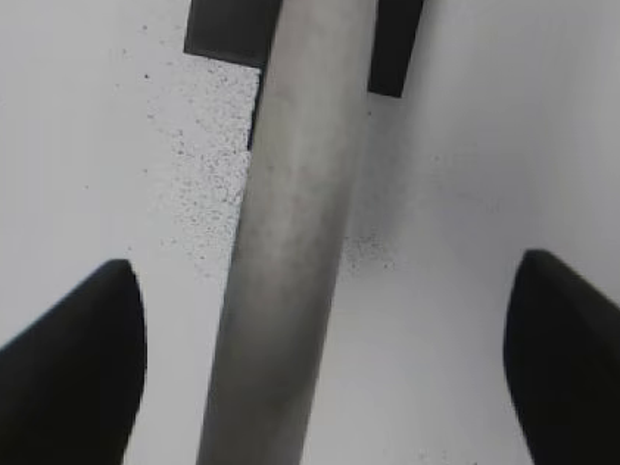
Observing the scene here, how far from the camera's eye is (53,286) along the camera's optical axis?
282 millimetres

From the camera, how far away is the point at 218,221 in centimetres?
27.5

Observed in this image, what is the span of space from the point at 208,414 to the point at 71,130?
16.0cm

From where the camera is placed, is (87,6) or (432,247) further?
(432,247)

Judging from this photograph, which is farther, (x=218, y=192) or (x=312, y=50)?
(x=218, y=192)

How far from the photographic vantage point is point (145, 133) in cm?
26.2

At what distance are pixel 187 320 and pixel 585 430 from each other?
0.696 ft

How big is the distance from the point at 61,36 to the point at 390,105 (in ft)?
0.387

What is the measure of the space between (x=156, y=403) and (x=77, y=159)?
0.104m

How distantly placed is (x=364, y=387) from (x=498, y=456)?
0.067 m

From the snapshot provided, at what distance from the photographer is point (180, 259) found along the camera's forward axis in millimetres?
279

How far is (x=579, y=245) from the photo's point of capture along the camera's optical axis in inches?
11.06

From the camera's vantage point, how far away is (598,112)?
26.2cm

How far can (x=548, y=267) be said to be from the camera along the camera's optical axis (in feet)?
0.362

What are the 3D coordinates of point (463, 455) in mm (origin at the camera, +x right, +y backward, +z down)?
(65, -315, 93)

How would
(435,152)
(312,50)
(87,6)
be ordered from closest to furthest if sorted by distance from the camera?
(312,50) → (87,6) → (435,152)

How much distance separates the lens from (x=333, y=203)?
0.122 meters

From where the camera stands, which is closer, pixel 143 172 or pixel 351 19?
pixel 351 19

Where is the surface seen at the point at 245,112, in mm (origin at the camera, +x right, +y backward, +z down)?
(-24, -260, -44)

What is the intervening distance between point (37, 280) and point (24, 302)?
11mm

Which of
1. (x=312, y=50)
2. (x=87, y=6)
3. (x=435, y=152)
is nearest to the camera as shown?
(x=312, y=50)

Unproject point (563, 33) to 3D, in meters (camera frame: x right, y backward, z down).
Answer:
(0.091, -0.252, -0.071)

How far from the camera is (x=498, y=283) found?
0.286 meters
